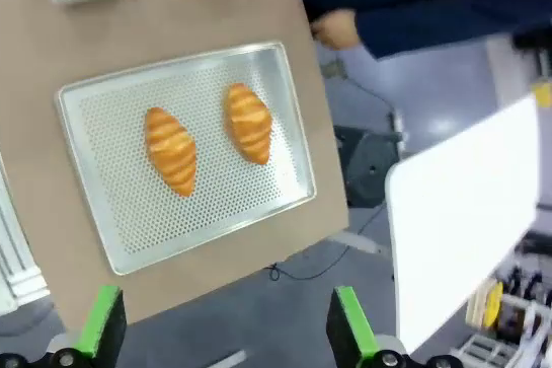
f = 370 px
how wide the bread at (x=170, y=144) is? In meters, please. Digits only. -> 0.071
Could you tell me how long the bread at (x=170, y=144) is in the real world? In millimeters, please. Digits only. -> 133
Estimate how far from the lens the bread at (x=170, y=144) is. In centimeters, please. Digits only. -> 54.0
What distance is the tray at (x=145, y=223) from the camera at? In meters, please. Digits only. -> 0.581
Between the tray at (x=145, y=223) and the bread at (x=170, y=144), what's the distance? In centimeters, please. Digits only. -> 13.8
